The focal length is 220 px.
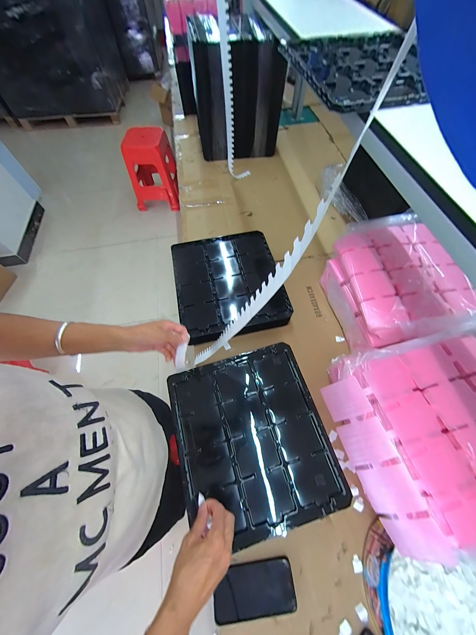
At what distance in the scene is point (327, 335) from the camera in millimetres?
714

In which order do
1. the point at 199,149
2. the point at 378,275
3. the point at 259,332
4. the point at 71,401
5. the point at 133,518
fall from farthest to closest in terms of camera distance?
1. the point at 199,149
2. the point at 259,332
3. the point at 378,275
4. the point at 133,518
5. the point at 71,401

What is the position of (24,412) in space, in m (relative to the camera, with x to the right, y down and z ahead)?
(-0.199, 0.088, 0.205)

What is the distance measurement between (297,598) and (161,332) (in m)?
0.61

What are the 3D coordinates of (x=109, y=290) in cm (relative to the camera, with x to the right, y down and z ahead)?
(-115.5, -24.0, 198.3)

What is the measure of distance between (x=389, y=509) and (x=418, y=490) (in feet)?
0.21

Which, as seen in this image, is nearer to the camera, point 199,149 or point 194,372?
point 194,372

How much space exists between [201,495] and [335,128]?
5.565 ft

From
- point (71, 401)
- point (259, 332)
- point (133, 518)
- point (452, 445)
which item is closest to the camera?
point (71, 401)

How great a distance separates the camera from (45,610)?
0.581ft

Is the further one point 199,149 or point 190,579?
point 199,149

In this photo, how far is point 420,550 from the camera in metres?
0.38

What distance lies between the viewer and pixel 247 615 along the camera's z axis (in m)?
0.44

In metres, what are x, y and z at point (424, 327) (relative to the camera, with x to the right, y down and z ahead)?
(0.437, 0.025, 0.514)

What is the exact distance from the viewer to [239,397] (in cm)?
55.7

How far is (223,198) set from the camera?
1.02 m

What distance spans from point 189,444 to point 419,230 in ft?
2.82

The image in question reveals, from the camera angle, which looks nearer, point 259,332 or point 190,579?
point 190,579

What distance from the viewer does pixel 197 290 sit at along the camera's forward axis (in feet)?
2.34

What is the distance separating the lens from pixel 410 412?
0.43 metres

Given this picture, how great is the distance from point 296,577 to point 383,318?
1.955 feet

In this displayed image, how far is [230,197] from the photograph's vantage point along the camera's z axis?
1.02 metres

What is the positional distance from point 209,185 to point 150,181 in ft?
5.07
